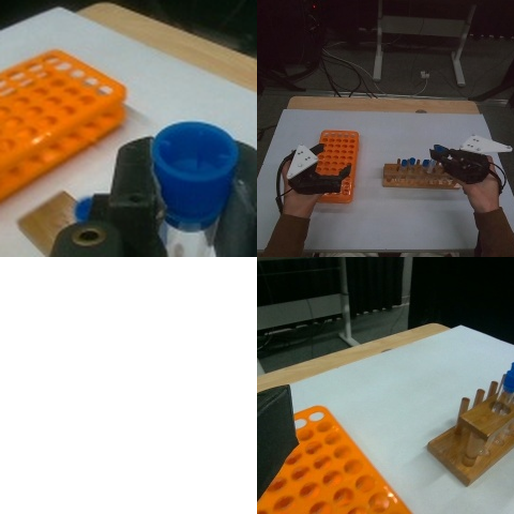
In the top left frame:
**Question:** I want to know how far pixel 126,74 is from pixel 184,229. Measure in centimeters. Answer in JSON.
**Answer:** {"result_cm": 44.5}

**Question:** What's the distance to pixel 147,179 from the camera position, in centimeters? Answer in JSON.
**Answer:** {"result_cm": 7.6}

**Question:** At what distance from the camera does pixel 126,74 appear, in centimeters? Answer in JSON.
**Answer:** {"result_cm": 51.8}

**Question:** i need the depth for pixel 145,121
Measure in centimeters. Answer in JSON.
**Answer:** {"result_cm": 44.5}

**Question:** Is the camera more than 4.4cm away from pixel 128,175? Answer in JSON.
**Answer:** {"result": true}

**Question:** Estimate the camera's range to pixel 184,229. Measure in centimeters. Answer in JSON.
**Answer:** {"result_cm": 8.2}

